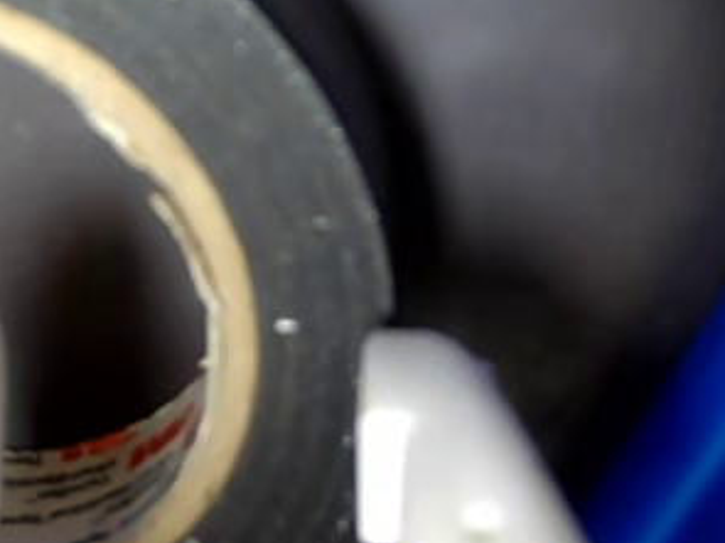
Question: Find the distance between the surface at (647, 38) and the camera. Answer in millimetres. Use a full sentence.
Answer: Seen from the camera, the surface at (647, 38) lies at a depth of 122 mm.

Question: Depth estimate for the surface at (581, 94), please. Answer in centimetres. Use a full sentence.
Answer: The range from the camera to the surface at (581, 94) is 12.5 cm.

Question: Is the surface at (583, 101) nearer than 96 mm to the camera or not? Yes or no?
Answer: No

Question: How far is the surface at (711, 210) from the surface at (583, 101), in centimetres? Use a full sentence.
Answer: From the surface at (711, 210) to the surface at (583, 101) it is 3.5 cm.

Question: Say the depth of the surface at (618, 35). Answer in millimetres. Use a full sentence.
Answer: Along the camera's viewing axis, the surface at (618, 35) is 121 mm out.

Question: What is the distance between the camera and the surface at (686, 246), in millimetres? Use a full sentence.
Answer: The surface at (686, 246) sits 138 mm from the camera.

